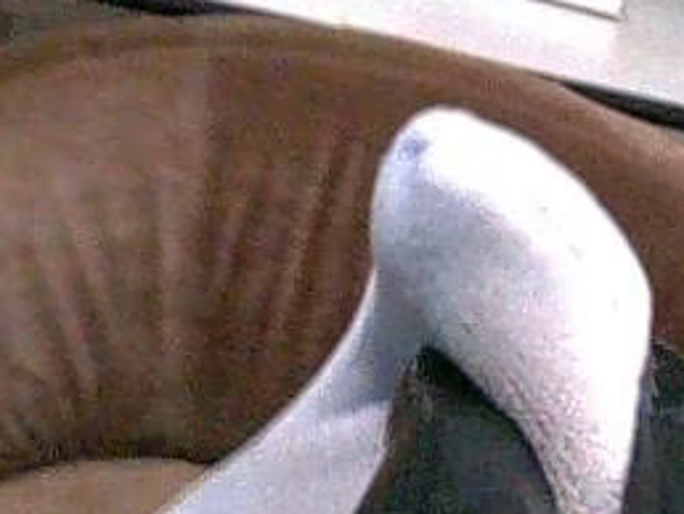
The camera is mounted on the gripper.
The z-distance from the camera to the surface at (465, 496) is 2.6 inches.
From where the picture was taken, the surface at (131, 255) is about 34.5 inches away.
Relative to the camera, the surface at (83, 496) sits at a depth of 34.1 inches.
